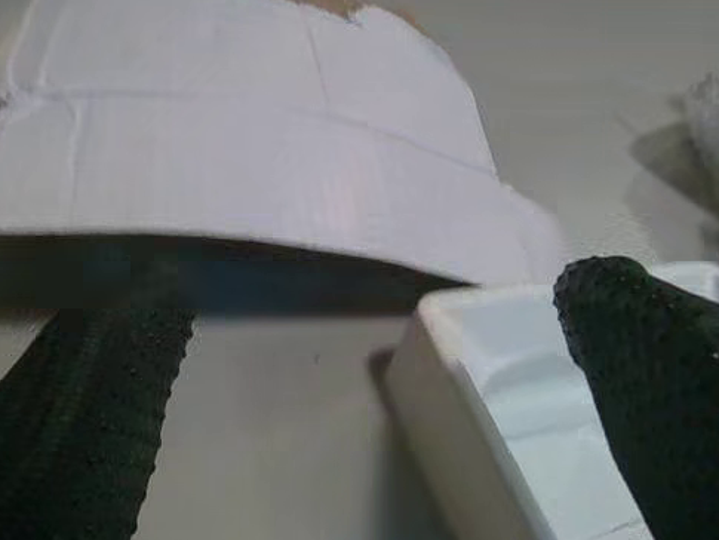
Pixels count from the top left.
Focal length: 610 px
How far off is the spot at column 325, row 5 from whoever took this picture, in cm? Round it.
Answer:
Its depth is about 22 centimetres.
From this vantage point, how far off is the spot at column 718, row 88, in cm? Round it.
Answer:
27 centimetres from the camera.
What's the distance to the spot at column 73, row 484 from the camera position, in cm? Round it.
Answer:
I'd say 6 centimetres.
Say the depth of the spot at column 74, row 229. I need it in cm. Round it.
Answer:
I'd estimate 13 centimetres.
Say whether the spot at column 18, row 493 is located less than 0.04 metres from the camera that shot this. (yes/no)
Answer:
no
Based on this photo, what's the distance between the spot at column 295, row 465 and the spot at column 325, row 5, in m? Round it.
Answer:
Around 0.17 metres, point to point.
